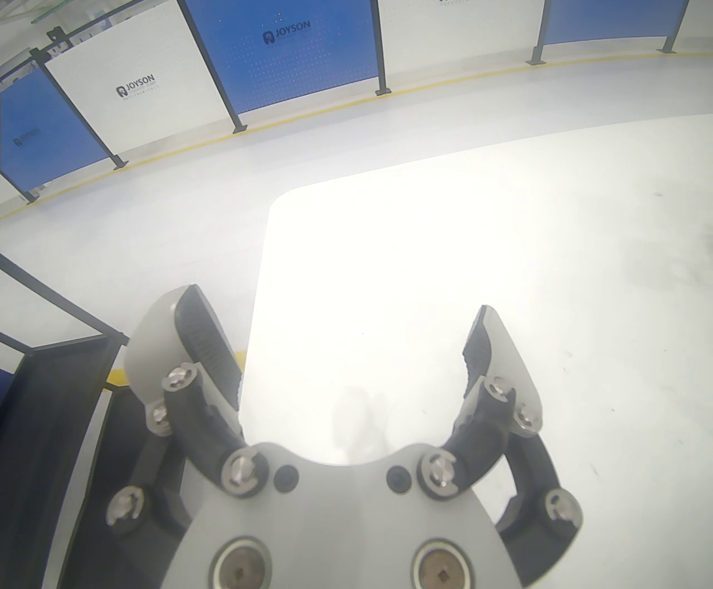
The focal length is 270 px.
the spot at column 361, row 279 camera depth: 0.32 m.
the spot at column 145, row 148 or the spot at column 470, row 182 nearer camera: The spot at column 470, row 182.
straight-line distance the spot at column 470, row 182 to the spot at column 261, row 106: 3.01 m.
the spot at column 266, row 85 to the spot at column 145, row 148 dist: 1.58 m.
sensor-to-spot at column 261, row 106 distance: 2.62 m.
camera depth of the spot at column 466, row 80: 2.40 m.
